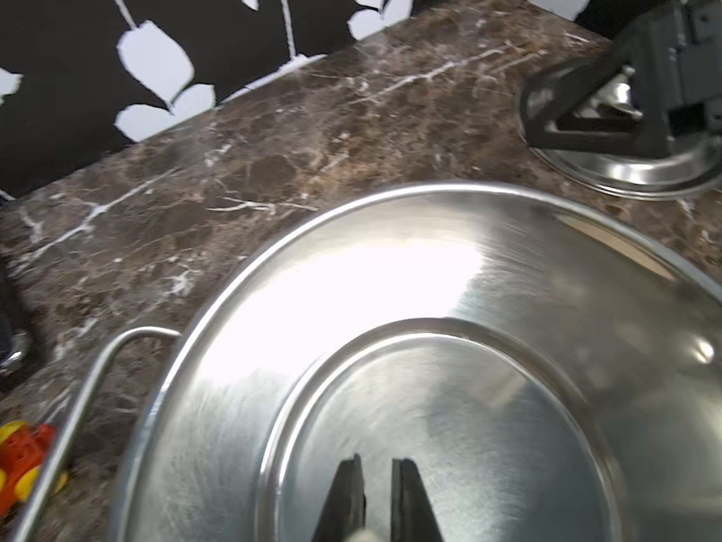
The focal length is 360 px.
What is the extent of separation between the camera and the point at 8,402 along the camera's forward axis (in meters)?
0.333

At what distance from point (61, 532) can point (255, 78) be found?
561mm

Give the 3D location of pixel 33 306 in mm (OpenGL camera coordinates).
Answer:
(-327, -33, -383)

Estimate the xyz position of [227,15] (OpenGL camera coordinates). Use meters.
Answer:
(-0.183, 0.330, -0.511)

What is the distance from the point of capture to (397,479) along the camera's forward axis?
8.8 centimetres

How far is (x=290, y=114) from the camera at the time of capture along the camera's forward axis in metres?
0.516

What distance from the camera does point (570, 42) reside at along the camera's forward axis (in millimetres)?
562

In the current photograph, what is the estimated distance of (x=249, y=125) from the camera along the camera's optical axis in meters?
0.511

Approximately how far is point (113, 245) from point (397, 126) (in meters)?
0.364

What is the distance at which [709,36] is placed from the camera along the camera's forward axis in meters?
0.168

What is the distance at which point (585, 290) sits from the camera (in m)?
0.196

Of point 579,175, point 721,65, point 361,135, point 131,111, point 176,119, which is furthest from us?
point 176,119

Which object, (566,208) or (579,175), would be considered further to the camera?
(579,175)

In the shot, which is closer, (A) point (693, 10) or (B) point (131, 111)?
(A) point (693, 10)

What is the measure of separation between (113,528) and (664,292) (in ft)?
0.782

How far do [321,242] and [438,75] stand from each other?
0.453 m

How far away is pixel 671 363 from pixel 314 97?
1.665 feet

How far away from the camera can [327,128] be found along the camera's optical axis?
0.495m

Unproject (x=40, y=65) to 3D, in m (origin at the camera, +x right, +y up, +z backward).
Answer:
(-0.365, 0.220, -0.433)

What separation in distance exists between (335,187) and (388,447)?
276 millimetres

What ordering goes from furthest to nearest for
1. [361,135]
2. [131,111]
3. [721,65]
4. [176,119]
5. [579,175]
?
[176,119] > [131,111] > [361,135] > [579,175] > [721,65]

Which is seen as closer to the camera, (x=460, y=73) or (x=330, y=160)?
(x=330, y=160)

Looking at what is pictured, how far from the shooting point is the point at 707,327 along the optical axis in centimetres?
15.2
